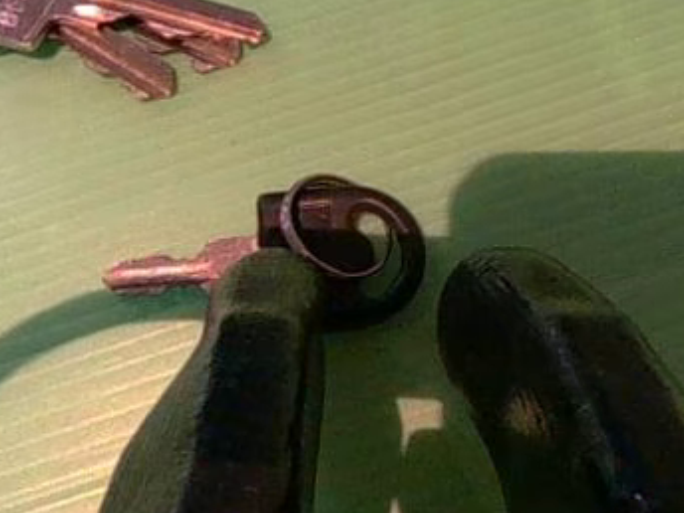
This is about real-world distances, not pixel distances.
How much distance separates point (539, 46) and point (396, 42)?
24mm

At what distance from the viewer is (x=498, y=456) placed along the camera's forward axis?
3.60 inches

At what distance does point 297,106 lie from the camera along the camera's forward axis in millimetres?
130

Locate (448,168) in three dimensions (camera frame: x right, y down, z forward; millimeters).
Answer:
(17, -14, 126)

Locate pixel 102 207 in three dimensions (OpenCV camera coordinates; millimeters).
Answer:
(-38, -8, 126)

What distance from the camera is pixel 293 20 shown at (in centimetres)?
13.5

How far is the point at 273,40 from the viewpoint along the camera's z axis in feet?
0.439

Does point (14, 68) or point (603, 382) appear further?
point (14, 68)

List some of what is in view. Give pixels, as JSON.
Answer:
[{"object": "ring", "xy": [317, 235]}]

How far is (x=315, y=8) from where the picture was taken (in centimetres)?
13.5

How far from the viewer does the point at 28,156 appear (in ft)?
0.424

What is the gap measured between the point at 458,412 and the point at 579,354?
0.140ft

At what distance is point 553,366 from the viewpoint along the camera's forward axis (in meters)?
0.073

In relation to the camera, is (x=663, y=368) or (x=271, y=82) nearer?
(x=663, y=368)

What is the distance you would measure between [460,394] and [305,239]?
0.031 metres

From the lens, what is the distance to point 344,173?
12.6 centimetres
